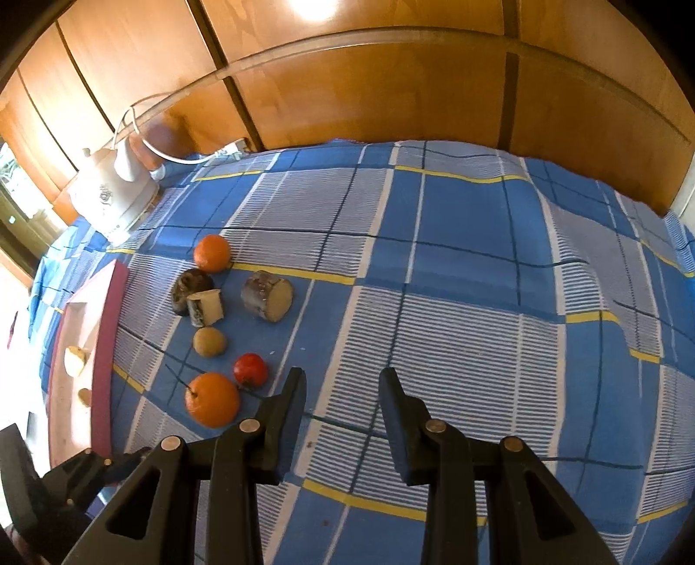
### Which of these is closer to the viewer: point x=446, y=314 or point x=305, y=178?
point x=446, y=314

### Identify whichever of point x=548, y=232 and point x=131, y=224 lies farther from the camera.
point x=131, y=224

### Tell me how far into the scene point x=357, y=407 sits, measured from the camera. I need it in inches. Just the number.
6.6

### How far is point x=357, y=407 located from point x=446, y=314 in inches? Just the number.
3.6

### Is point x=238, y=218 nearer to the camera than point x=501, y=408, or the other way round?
point x=501, y=408

